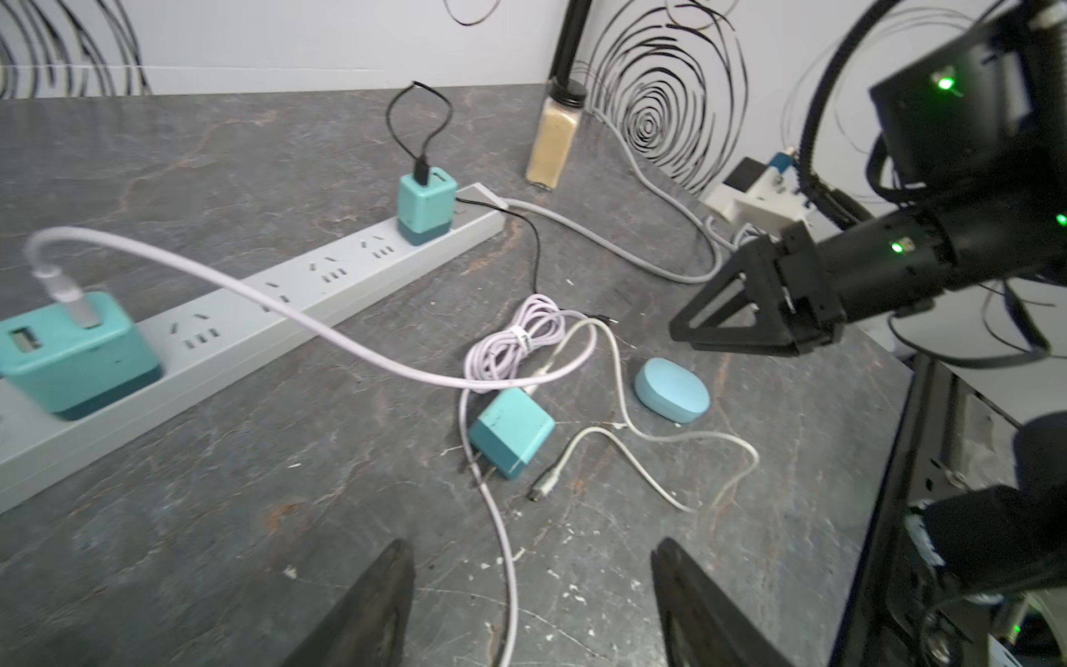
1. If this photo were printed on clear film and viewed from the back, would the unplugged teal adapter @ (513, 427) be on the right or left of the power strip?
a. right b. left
b
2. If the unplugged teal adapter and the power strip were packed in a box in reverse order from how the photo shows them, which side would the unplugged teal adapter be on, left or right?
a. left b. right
a
